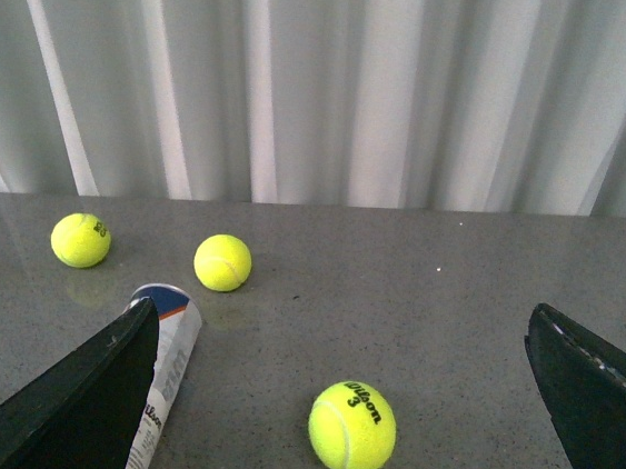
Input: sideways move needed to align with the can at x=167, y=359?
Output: left by 12.2 cm
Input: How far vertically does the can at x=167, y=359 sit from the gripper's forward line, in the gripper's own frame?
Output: down by 22.9 cm
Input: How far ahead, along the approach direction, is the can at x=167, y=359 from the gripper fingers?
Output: 19.0 cm
